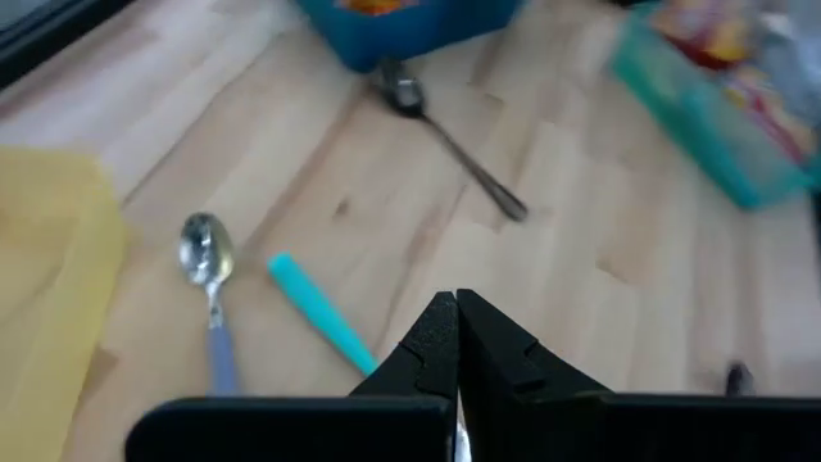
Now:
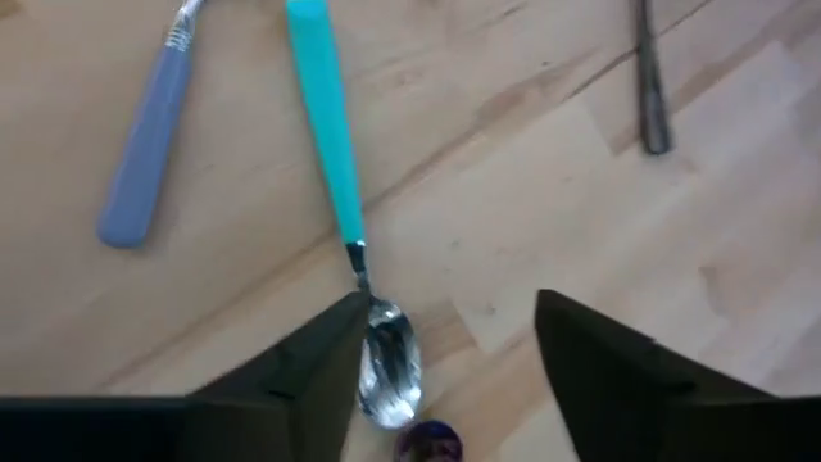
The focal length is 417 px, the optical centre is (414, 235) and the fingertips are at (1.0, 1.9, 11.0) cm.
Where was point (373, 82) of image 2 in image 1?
[335, 278]
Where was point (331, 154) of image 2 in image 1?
[335, 332]
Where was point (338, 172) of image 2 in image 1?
[345, 340]
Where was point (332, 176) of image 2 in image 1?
[343, 348]
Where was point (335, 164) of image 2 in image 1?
[341, 336]
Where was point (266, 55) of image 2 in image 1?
[268, 297]
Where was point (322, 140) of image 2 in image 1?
[326, 327]
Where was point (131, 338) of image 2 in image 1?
out of view
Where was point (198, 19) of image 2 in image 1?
[220, 300]
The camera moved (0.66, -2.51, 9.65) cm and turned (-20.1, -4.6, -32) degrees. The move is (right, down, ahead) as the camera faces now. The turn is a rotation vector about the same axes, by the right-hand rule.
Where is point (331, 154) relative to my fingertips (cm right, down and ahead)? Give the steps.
Match in image 1: (335, 332)
Lens distortion: small
Corrected for the turn = (335, 332) rotated by (20.1, 4.6, 32) degrees = (369, 144)
Shift in x = 369 − 331 = 38 px
Pixels from centre = 369 − 414 = -45 px
Depth = (focal length × move right − pixels from centre × move ahead) / shift = (417 × 0.66 − (-45) × 9.65) / 38 = (275.22 − (-434.25)) / 38 = 709.47 / 38 = 18.7 cm
Right of the camera = (x − centre x) × depth / focal length = (331 − 414) × 18.7 / 417 = -3.7 cm
Down from the camera = (y − centre y) × depth / focal length = (154 − 235) × 18.7 / 417 = -3.6 cm
From the fingertips = (right, down, depth) − fingertips = (-3.7, -3.6, 18.7) − (1.0, 1.9, 11.0) = (-4.7, -5.5, 7.7) cm
Between the fingers? no
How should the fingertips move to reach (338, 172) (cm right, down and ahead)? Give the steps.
Match in image 1: (345, 340)
Lens distortion: small
Corrected for the turn = (345, 340) rotated by (20.1, 4.6, 32) degrees = (374, 156)
Shift in x = 374 − 338 = 36 px
Pixels from centre = 374 − 414 = -40 px
Depth = (focal length × move right − pixels from centre × move ahead) / shift = (417 × 0.66 − (-40) × 9.65) / 36 = (275.22 − (-386)) / 36 = 661.22 / 36 = 18.4 cm
Right of the camera = (x − centre x) × depth / focal length = (338 − 414) × 18.4 / 417 = -3.4 cm
Down from the camera = (y − centre y) × depth / focal length = (172 − 235) × 18.4 / 417 = -2.8 cm
From the fingertips = (right, down, depth) − fingertips = (-3.4, -2.8, 18.4) − (1.0, 1.9, 11.0) = (-4.4, -4.7, 7.4) cm
Between the fingers? no
